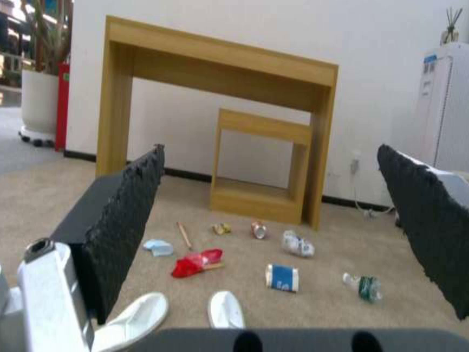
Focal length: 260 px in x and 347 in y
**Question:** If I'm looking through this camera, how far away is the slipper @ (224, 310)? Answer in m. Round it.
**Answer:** roughly 0.76 metres

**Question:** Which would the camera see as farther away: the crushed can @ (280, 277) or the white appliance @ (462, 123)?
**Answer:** the white appliance

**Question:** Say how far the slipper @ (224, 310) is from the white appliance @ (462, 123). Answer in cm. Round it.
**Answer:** roughly 175 centimetres

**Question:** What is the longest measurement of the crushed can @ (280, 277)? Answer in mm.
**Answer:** roughly 124 millimetres

